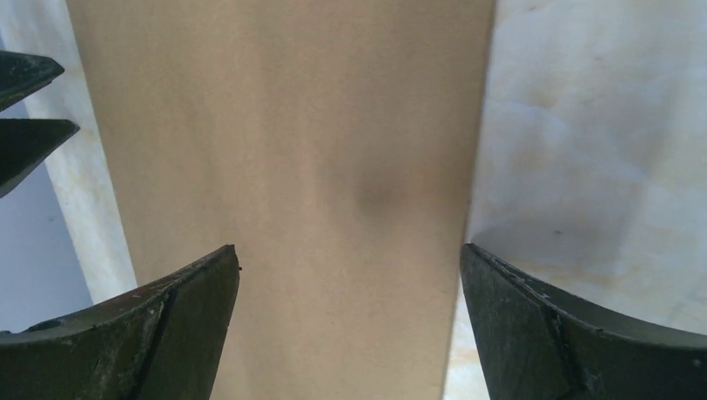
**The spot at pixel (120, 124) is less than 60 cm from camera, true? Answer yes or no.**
yes

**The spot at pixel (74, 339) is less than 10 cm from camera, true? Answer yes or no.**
yes

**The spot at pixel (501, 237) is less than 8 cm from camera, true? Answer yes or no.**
no

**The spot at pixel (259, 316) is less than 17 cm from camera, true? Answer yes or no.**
no

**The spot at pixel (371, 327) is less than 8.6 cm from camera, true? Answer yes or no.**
no

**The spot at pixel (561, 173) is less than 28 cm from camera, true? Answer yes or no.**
yes

